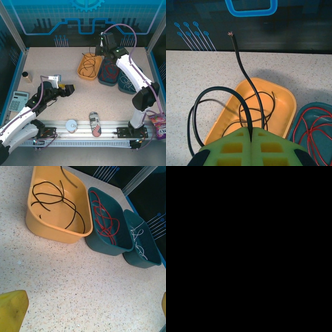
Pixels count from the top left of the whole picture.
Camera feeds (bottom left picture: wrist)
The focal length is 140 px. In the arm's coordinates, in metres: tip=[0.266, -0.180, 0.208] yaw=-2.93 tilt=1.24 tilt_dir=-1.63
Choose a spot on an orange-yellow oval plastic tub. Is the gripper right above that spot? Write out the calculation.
Orange-yellow oval plastic tub: pixel (51, 233)
Going straight down, the gripper lands at: (22, 329)
Offset right in the picture ≈ -0.007 m (measured in the arm's xy plane; from this camera angle, the point appears right of the landing spot)
Offset up in the picture ≈ 0.181 m
Picture right, in the arm's axes = (cos(yaw), sin(yaw)) = (cos(-2.93), sin(-2.93)) = (-0.978, -0.210)
Picture up, in the arm's axes = (-sin(yaw), cos(yaw)) = (0.210, -0.978)
Move = offset right * picture right + offset up * picture up = -0.007 * (-0.978, -0.210) + 0.181 * (0.210, -0.978) = (0.045, -0.176) m
New position = tip + move = (0.266, -0.180) + (0.045, -0.176) = (0.311, -0.356) m
Distance to move = sqrt(0.045^2 + (-0.176)^2) = 0.182 m
Lined up (within 0.02 m)? 0.182 >= 0.02, so no
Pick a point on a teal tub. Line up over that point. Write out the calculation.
Teal tub: pixel (103, 247)
Going straight down, the gripper lands at: (22, 329)
Offset right in the picture ≈ 0.141 m
Offset up in the picture ≈ 0.212 m
Picture right, in the arm's axes = (cos(yaw), sin(yaw)) = (cos(-2.93), sin(-2.93)) = (-0.978, -0.210)
Picture up, in the arm's axes = (-sin(yaw), cos(yaw)) = (0.210, -0.978)
Move = offset right * picture right + offset up * picture up = 0.141 * (-0.978, -0.210) + 0.212 * (0.210, -0.978) = (-0.093, -0.237) m
New position = tip + move = (0.266, -0.180) + (-0.093, -0.237) = (0.173, -0.417) m
Distance to move = sqrt((-0.093)^2 + (-0.237)^2) = 0.255 m
Lined up before moving (within 0.02 m)? 0.255 >= 0.02, so no
